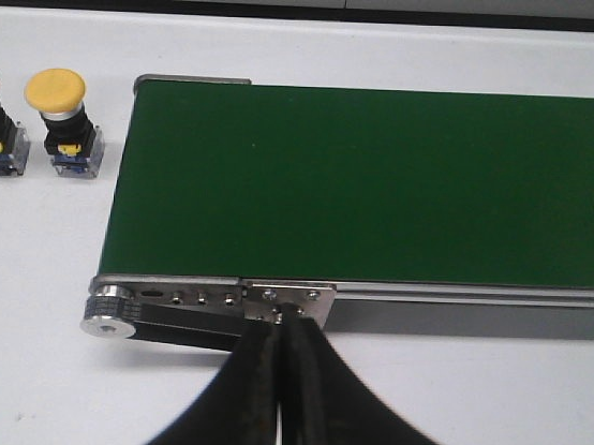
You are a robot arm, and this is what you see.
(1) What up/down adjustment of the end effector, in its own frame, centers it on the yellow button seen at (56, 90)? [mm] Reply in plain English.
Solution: Go 39 mm up.
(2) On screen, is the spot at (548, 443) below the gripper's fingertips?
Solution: Yes.
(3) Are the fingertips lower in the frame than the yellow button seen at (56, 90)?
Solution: Yes.
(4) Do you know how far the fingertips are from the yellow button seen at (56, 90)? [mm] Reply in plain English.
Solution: About 298 mm.
